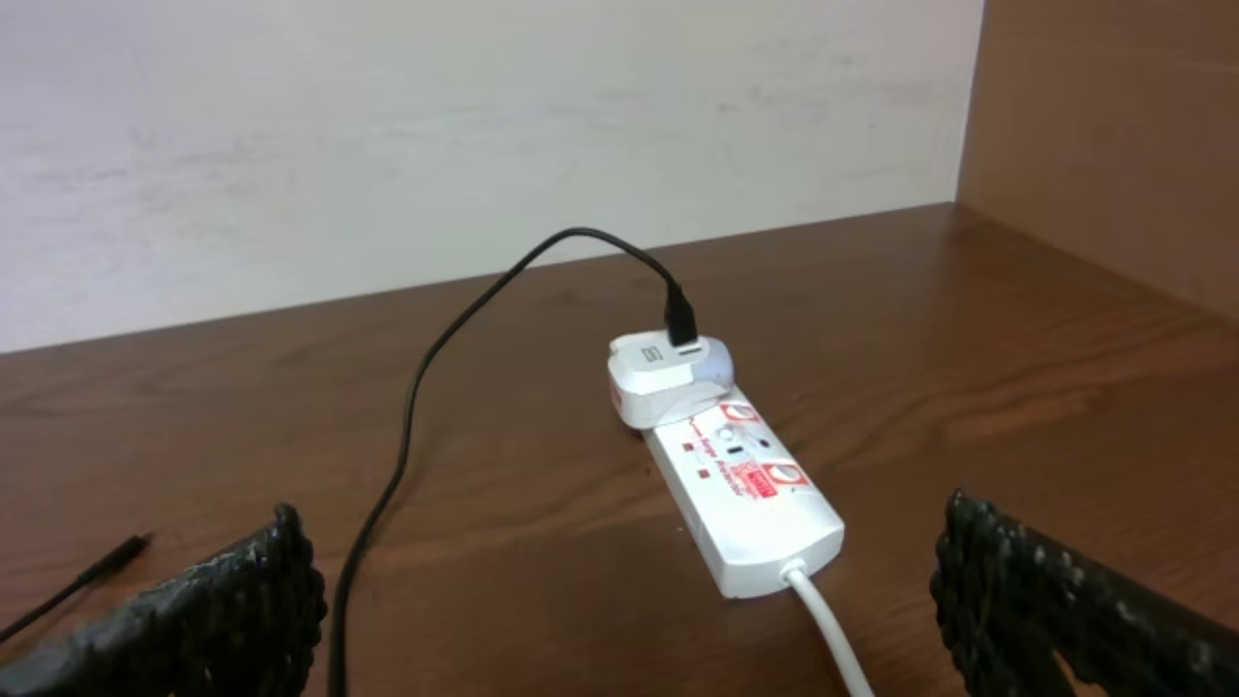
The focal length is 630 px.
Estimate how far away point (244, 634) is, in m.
0.079
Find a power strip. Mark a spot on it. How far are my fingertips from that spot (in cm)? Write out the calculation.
Where the fingertips would meet: pixel (612, 576), depth ≈ 9.5 cm
Power strip: pixel (763, 521), depth ≈ 28.6 cm
Ahead = object depth − fingertip depth = 28.6 − 9.5 = 19.1 cm
Right of the fingertips ≈ 6.9 cm
Down from the fingertips ≈ 4.5 cm
Total distance = √(ahead² + right² + down²) = √(19.1² + 6.9² + 4.5²) = 20.8 cm
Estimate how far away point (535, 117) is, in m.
0.563
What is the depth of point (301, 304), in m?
0.590
